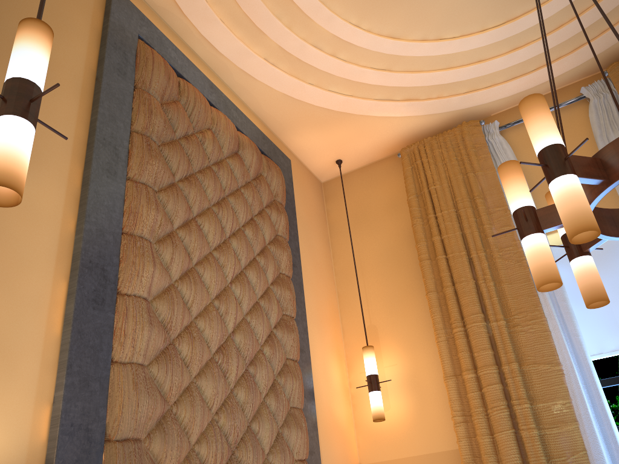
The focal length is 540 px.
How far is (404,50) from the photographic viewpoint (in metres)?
3.75

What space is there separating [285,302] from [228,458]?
3.84 feet

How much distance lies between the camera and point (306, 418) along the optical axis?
10.8 feet

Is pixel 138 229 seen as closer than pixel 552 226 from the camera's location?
No

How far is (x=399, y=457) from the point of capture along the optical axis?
12.4 ft

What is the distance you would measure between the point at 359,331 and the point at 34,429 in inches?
112

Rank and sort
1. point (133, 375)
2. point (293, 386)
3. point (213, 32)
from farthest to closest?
point (213, 32)
point (293, 386)
point (133, 375)

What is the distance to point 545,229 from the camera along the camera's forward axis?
6.44 ft

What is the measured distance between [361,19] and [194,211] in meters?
1.74

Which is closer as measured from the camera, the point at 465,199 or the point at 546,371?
the point at 546,371

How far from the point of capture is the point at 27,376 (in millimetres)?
1813

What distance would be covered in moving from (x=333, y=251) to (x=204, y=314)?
2.19m

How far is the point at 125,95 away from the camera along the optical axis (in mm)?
2700

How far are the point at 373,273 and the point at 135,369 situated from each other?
8.60 feet

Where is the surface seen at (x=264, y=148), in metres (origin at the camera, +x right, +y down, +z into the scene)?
(-0.34, -0.71, 4.01)

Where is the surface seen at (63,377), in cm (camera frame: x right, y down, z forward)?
(-87, 47, 188)

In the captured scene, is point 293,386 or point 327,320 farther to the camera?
point 327,320

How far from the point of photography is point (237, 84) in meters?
3.91

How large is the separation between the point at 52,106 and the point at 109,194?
0.44 meters

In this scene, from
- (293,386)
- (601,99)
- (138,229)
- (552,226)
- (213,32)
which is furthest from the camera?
(601,99)

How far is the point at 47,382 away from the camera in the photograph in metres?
1.87

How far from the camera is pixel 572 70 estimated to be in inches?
162

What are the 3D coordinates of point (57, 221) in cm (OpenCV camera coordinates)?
(-100, -9, 214)
